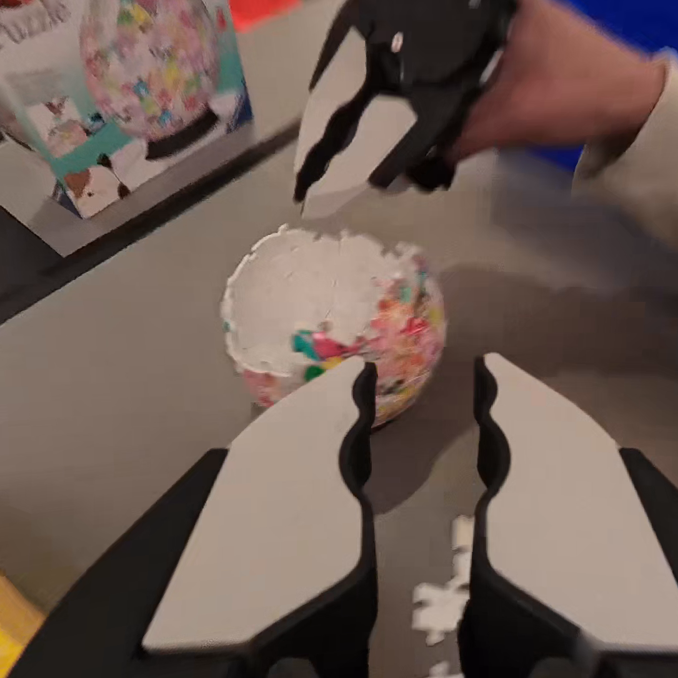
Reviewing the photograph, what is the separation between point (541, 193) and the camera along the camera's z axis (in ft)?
1.545

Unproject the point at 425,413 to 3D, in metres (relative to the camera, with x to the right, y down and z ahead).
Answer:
(0.064, 0.054, 0.346)

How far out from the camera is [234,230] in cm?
45.9

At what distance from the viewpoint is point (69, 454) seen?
349 mm

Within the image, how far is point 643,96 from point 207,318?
0.319 metres

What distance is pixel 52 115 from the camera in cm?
41.6

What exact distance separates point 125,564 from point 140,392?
1.031ft

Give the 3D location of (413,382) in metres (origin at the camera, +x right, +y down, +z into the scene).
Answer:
(0.043, 0.025, 0.271)

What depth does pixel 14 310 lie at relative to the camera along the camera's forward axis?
42.1 centimetres

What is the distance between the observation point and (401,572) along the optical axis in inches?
11.20

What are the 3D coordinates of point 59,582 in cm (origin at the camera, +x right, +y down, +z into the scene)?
(-15.2, 14.0, 30.1)

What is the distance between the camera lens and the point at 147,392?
1.222 feet

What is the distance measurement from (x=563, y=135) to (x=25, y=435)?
0.376 metres

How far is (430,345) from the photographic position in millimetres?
270

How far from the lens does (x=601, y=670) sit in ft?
0.172
